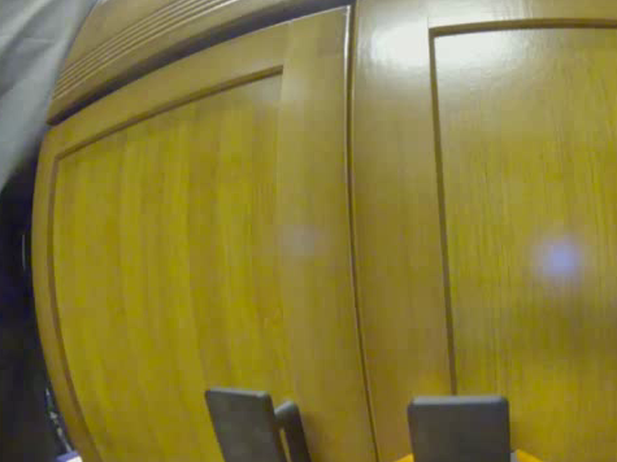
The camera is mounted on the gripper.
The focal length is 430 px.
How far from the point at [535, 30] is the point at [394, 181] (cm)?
They're about 9 cm apart.
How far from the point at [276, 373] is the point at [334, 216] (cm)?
They're about 8 cm apart.
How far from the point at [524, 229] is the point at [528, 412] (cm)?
They're about 8 cm apart.
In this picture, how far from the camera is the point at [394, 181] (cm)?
Its depth is about 15 cm.
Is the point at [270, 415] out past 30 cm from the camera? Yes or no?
No
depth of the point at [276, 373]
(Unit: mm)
It's 175 mm away.
